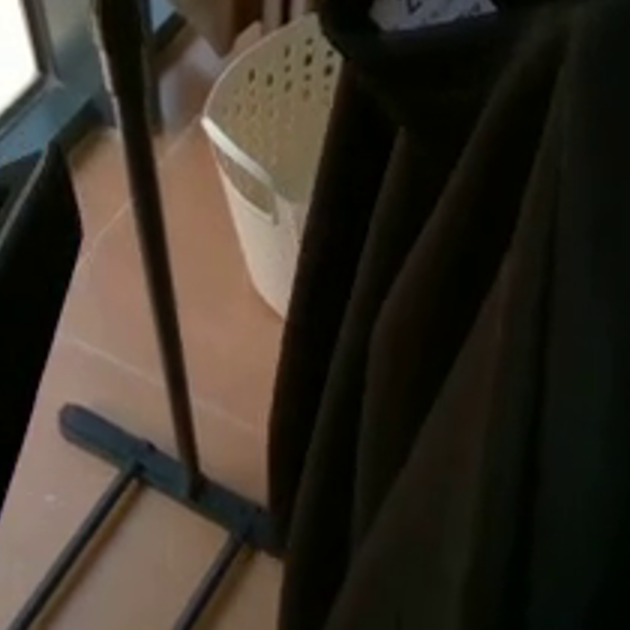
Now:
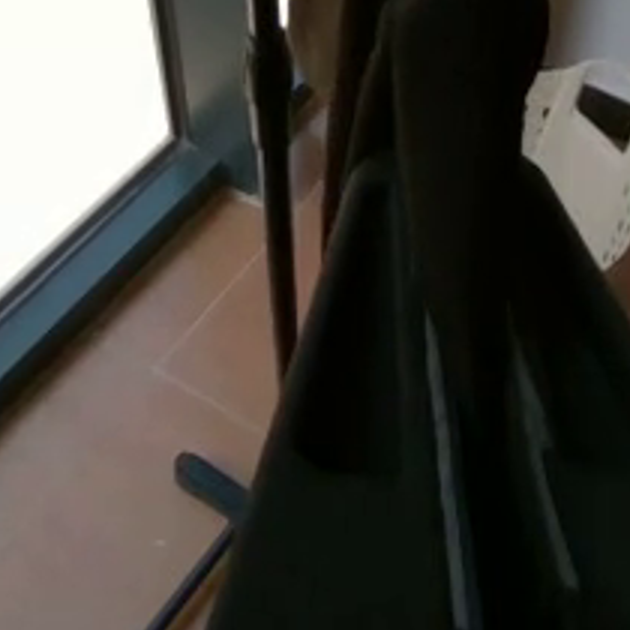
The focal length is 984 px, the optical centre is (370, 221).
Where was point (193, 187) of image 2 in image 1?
[64, 126]
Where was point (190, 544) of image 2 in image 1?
[80, 497]
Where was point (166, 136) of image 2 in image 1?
[32, 74]
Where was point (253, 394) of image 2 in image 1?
[136, 341]
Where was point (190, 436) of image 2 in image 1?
[73, 387]
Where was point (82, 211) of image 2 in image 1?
out of view
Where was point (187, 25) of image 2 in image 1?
out of view
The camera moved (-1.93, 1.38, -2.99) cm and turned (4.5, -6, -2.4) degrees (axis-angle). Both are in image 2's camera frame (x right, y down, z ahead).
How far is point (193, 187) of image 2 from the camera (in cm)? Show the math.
Match in image 1: (64, 126)
Lens distortion: small
Without the rotation = (64, 126) rotated by (-4.5, 6, 2.4) degrees = (178, 195)
Parallax in x = 178 - 193 = -15 px
Pixels from centre = 178 - 370 = -192 px
Depth = (focal length * move right - pixels from centre * move ahead) / parallax = (984 * (-1.93) - (-192) * (-2.99)) / (-15) = (-1899.12 - 574.08) / (-15) = -2473.2 / (-15) = 164.9 cm
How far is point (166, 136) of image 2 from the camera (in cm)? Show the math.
Match in image 1: (32, 74)
Lens distortion: small
Without the rotation = (32, 74) rotated by (-4.5, 6, 2.4) degrees = (151, 144)
Parallax in x = 151 - 166 = -15 px
Pixels from centre = 151 - 370 = -219 px
Depth = (focal length * move right - pixels from centre * move ahead) / parallax = (984 * (-1.93) - (-219) * (-2.99)) / (-15) = (-1899.12 - 654.81) / (-15) = -2553.93 / (-15) = 170.3 cm
